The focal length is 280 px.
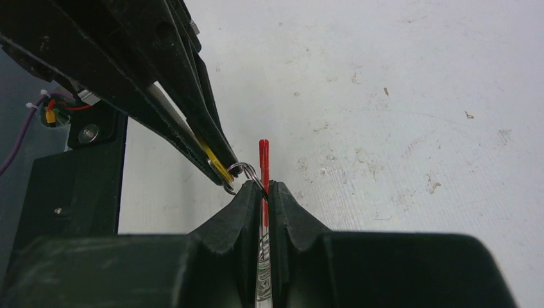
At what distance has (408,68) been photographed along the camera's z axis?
34.9 centimetres

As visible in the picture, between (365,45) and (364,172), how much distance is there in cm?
18.7

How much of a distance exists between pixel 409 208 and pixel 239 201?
0.230 metres

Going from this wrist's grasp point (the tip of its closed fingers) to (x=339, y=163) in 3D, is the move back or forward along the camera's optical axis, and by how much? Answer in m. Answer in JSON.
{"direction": "forward", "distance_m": 0.161}

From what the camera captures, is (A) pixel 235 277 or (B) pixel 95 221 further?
(B) pixel 95 221

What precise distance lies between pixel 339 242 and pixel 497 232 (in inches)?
12.06

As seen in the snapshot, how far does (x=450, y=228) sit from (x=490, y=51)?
0.771ft

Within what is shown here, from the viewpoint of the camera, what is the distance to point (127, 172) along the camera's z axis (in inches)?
13.95

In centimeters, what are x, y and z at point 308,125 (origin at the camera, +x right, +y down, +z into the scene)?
(4.6, -3.4, 33.9)

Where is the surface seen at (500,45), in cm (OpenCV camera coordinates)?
(28.5, -13.3, 34.1)

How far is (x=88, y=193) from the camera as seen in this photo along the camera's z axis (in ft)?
1.144

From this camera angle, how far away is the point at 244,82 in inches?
15.20

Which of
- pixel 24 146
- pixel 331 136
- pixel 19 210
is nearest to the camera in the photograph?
pixel 331 136

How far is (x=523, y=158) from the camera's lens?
27.9 cm

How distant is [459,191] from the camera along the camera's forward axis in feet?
0.905

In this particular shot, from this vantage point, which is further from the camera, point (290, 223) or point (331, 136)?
point (331, 136)

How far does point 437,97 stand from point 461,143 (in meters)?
0.062

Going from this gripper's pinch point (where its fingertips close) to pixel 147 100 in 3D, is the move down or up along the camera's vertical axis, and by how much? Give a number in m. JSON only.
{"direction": "up", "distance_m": 0.041}

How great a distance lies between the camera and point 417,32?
371mm

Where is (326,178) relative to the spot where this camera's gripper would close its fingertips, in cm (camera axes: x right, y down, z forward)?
(6.4, 0.9, 15.6)

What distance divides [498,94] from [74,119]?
553mm

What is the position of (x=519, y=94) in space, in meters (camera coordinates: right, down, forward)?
(0.280, -0.066, 0.309)

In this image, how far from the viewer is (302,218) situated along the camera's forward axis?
0.091 m

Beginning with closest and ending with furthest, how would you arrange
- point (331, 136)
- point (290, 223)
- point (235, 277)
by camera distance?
1. point (235, 277)
2. point (290, 223)
3. point (331, 136)

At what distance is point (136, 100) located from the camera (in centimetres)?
11.9

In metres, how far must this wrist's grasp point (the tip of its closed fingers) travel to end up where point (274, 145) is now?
0.187

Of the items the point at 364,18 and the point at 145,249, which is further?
the point at 364,18
